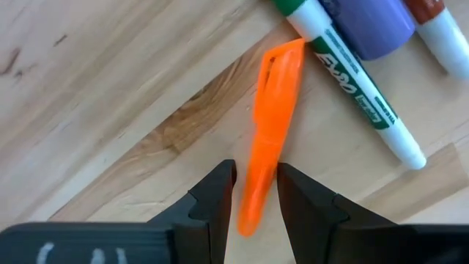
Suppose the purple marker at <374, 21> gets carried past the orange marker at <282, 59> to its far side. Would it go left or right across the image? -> left
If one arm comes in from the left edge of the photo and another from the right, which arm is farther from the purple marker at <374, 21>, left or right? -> left
